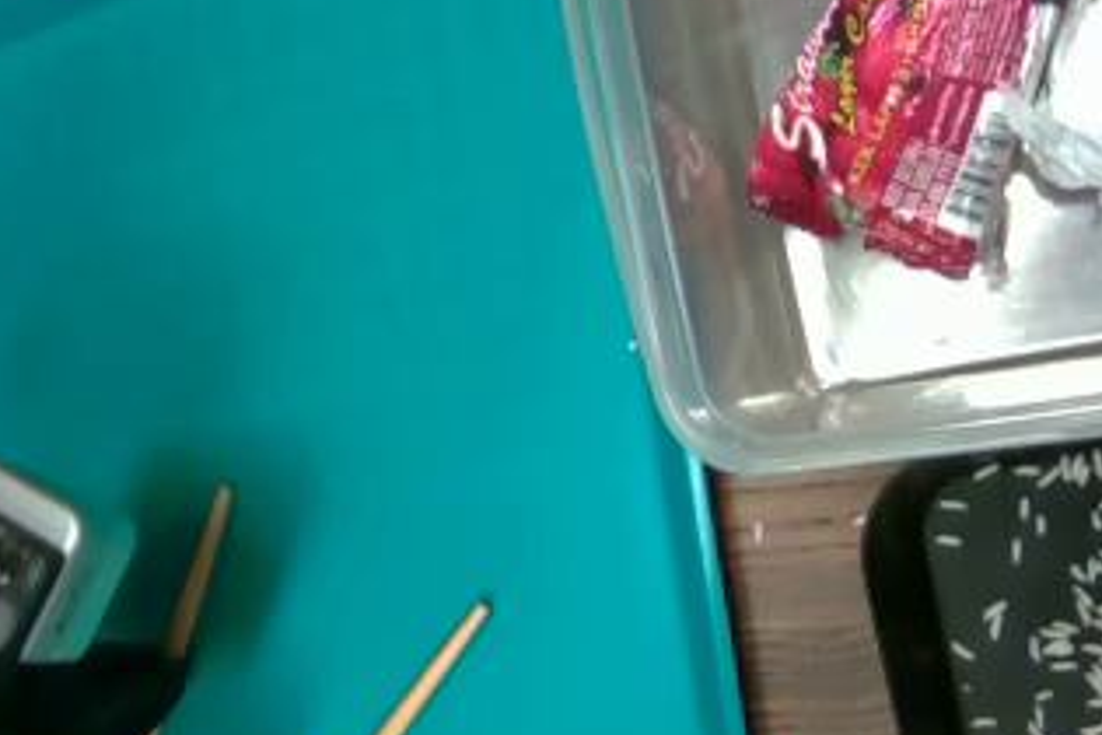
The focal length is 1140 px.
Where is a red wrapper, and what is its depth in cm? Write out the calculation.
Location: (883, 148)
Endpoints: (838, 0), (1027, 63)
Size in pixels = √((1027 − 838)² + (63 − 0)²) = 199 px
Actual size ≈ 4.5 cm
Distance from the camera = focal length × actual size ÷ size in pixels = 1140 × 4.5 ÷ 199 = 25.8 cm
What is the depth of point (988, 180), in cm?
26.6
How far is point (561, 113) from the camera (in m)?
0.328
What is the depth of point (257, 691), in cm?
38.7
